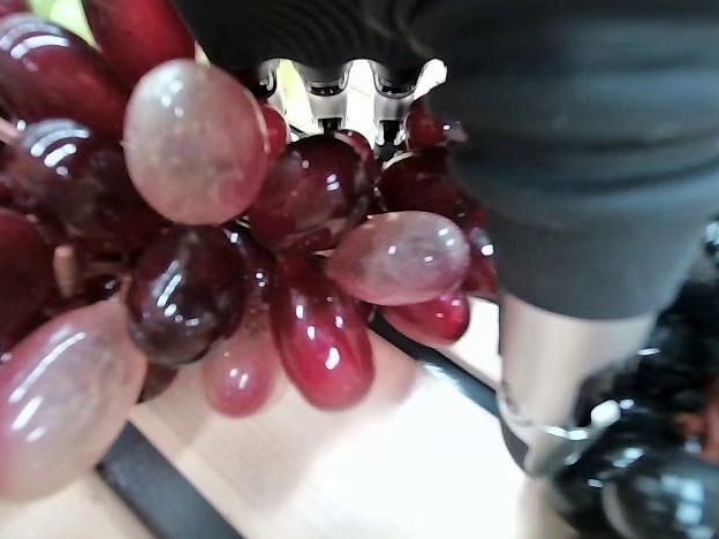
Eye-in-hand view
In this image, the depth of the spot at <221, 122> is roughly 7.9 cm.
In this image, the depth of the spot at <599, 263> is roughly 5.6 cm.
In this image, the depth of the spot at <657, 182> is roughly 4.9 cm.
In this image, the depth of the spot at <110, 327> is roughly 9.0 cm.
In this image, the depth of the spot at <20, 365> is roughly 8.6 cm.
In this image, the depth of the spot at <711, 446> is roughly 9.7 cm.
